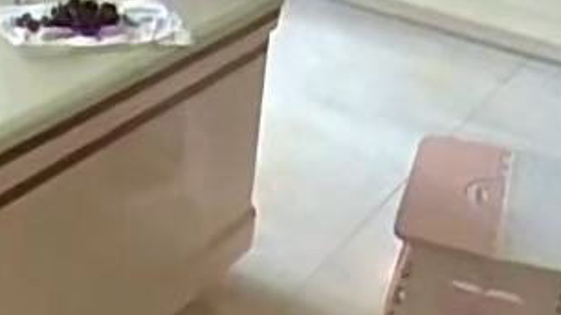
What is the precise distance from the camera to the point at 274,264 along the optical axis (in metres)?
1.439

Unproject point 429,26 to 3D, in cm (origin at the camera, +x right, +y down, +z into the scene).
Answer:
(27.5, -24.1, 198.4)

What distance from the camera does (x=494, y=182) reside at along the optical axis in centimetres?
124.2

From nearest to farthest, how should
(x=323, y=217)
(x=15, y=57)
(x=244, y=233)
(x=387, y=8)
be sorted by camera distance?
(x=15, y=57), (x=244, y=233), (x=323, y=217), (x=387, y=8)

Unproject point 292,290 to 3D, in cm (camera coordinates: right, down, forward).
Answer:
(1.6, 17.7, 142.7)

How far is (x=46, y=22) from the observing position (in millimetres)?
1067

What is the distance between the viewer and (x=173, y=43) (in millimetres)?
1082

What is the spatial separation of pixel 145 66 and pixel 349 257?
539mm

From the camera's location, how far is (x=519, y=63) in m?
2.035

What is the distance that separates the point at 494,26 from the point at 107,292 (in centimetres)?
91.7

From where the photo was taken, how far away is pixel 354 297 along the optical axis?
145.0 cm

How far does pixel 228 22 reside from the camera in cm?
114.9

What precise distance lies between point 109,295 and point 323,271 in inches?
11.73

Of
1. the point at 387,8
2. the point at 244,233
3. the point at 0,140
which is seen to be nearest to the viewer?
the point at 0,140

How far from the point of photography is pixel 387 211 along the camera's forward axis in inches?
62.13

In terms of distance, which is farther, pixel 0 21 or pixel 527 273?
pixel 527 273

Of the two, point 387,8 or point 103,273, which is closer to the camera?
point 103,273

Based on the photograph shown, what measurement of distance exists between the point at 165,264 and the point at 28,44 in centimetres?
54.6

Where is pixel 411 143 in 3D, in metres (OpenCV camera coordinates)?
(0.239, -0.025, 1.958)

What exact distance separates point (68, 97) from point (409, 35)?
1.060 m

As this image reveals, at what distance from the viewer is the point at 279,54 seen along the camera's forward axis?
171.6 centimetres

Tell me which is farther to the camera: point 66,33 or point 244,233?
point 244,233

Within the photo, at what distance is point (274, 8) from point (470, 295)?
392mm
